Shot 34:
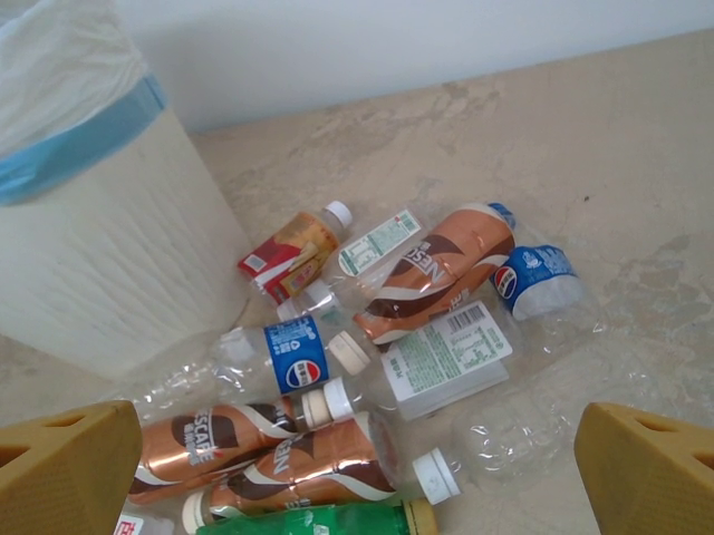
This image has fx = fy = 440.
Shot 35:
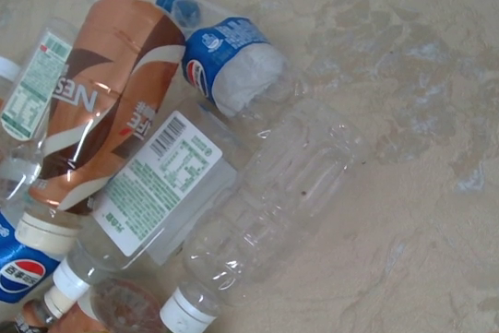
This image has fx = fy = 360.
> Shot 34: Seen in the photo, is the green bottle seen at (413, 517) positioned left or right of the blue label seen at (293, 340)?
right
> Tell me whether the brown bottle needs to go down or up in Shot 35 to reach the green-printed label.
down
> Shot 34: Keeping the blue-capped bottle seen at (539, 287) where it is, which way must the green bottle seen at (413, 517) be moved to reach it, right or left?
right
